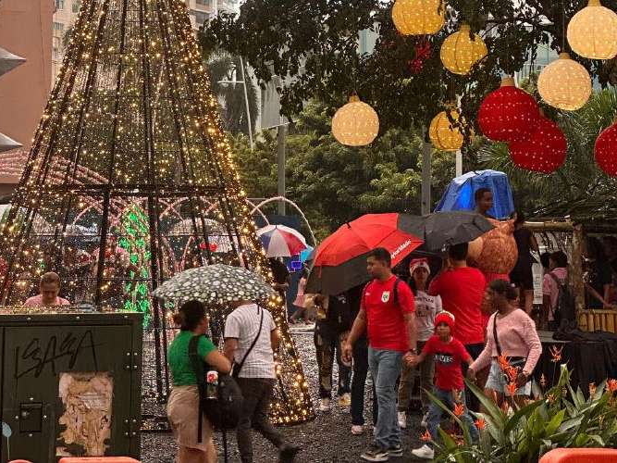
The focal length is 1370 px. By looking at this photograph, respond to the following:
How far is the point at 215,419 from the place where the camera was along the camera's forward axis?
32.3 ft

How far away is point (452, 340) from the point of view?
12.3m

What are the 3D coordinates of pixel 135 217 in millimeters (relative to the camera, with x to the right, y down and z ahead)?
(-1881, -156, 14946)

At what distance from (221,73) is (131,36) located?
62.1 meters

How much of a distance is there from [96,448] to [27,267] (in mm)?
6117

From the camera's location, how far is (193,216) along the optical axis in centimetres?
1434

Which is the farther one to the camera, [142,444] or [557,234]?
[557,234]

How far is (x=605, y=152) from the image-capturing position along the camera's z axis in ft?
43.0

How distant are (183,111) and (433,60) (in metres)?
3.47

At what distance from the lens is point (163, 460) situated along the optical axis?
12.2 metres

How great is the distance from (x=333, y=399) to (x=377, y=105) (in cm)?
374

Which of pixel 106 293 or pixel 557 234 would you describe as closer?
pixel 106 293

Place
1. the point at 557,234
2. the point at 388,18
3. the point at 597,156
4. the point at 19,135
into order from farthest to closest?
the point at 19,135, the point at 557,234, the point at 388,18, the point at 597,156

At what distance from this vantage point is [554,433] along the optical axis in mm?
7701

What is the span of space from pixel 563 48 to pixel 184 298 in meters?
4.37

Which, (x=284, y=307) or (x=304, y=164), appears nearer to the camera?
(x=284, y=307)

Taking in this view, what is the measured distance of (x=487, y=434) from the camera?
7.74 m

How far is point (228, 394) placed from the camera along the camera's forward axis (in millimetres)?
9839

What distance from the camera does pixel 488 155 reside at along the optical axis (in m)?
36.2

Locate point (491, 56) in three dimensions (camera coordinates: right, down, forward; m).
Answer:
(2.07, -1.98, 15.51)

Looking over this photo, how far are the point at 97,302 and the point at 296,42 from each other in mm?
4479

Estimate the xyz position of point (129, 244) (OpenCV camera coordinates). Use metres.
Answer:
(-2.00, 0.15, 15.32)

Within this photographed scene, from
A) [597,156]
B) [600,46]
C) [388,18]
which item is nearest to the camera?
[600,46]
